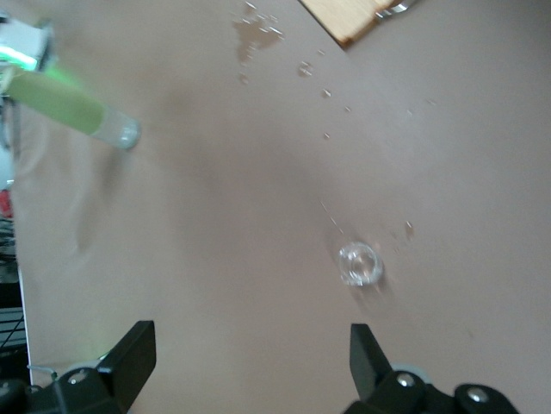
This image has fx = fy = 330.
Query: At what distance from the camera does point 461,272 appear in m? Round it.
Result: Around 0.39 m.
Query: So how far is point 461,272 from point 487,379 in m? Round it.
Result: Around 0.12 m.
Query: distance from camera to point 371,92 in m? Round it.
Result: Around 0.49 m.
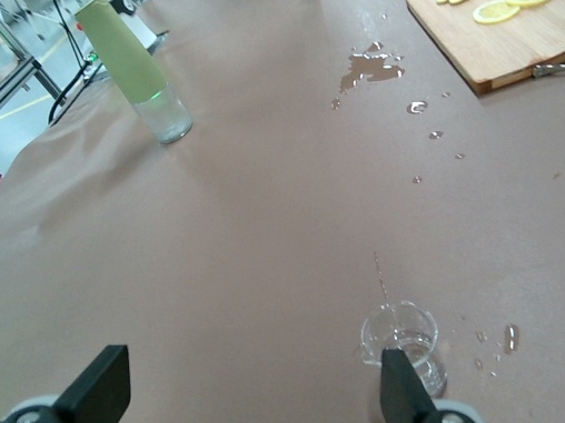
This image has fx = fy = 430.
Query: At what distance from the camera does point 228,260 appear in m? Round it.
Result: Around 0.47 m.
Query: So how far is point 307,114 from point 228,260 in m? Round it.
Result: Around 0.26 m.
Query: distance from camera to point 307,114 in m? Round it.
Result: Around 0.61 m.
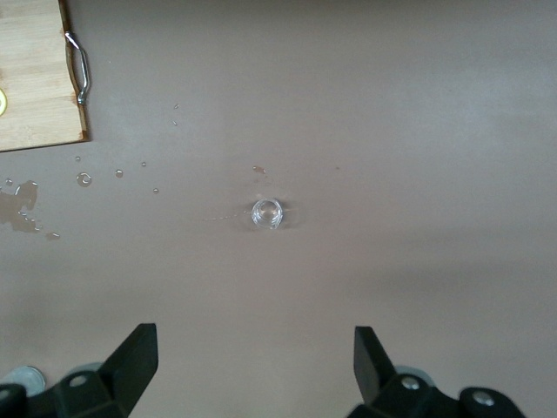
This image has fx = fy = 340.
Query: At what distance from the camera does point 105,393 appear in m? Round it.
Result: Around 0.11 m.
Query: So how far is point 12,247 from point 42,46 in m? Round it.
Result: Around 0.36 m.
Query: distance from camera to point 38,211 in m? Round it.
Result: Around 0.60 m.
